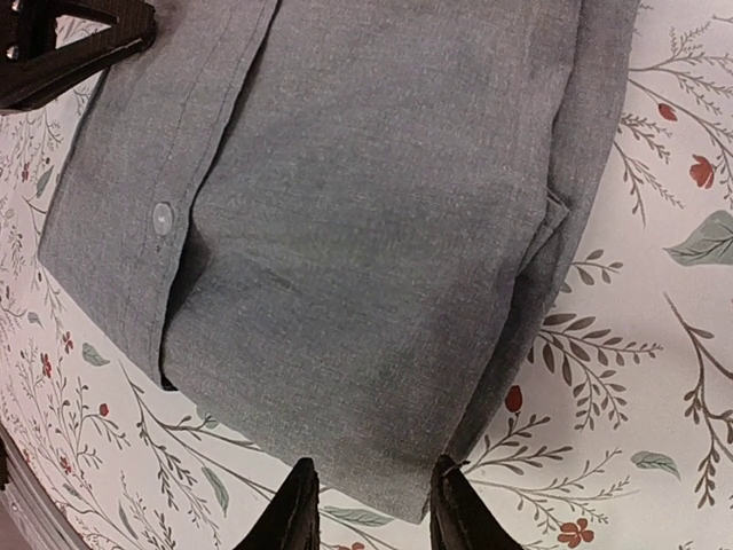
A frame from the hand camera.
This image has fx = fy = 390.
Give me the range from the camera to the surface at (632,94). I need it in m.
0.107 m.
The surface at (395,348) is how far from the surface at (186,155)? I need it in m.
0.099 m.
What's the distance to the surface at (85,445) from the camera position? I need it in m.
0.193 m.
What's the distance from my viewpoint to the surface at (497,466)? I need it in m.
0.119 m.
Depth estimate for the surface at (395,348), please. I need it in m.
0.110 m.
Tell me the distance from the camera to the surface at (410,170). I need it in m.
0.102 m.
Say which is more distant from the camera: the surface at (186,155) or the surface at (588,175).
The surface at (186,155).
